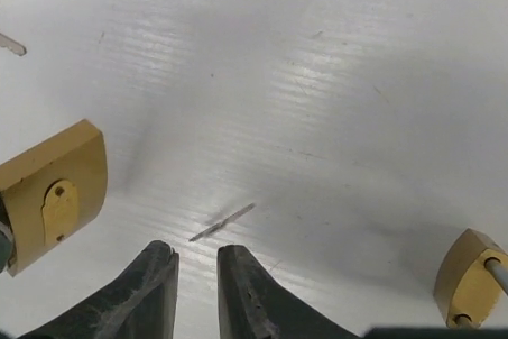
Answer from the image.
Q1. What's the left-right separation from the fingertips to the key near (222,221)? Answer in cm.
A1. 1.0 centimetres right.

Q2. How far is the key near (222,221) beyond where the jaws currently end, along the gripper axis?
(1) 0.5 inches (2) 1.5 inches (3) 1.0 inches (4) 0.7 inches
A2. 2

